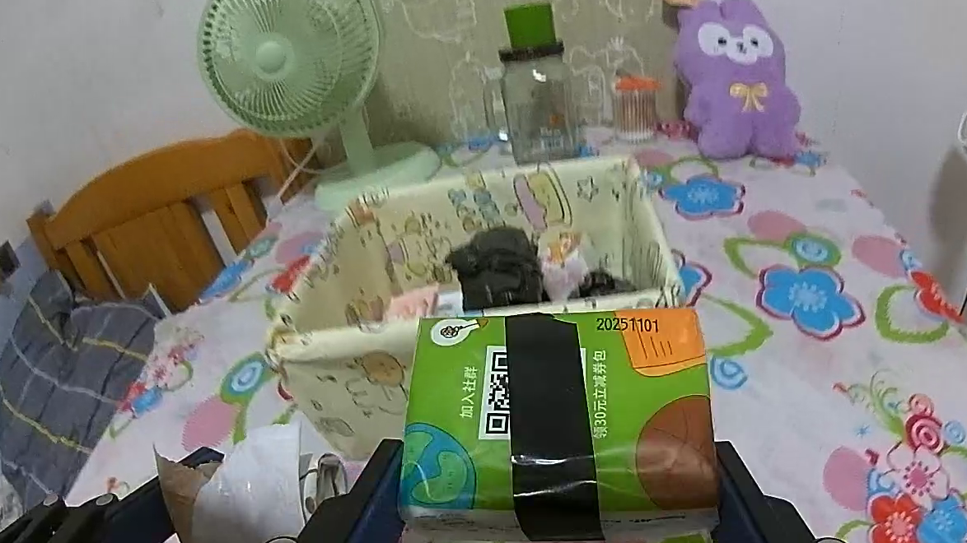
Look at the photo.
Tell me the distance from the viewpoint to the green tissue pack @ [544, 425]. In mm, please. 108
Tell me the distance from the viewpoint to the fabric storage box @ [343, 363]. In mm, please. 211
Tell me the distance from the viewpoint to the purple plush rabbit @ [740, 110]. In mm, please. 487
For the log: distance between the purple plush rabbit @ [740, 110] and the fabric storage box @ [343, 363]? In mm, please. 470
Determine whether the green tissue pack @ [544, 425] is wider than 30 millimeters. Yes.
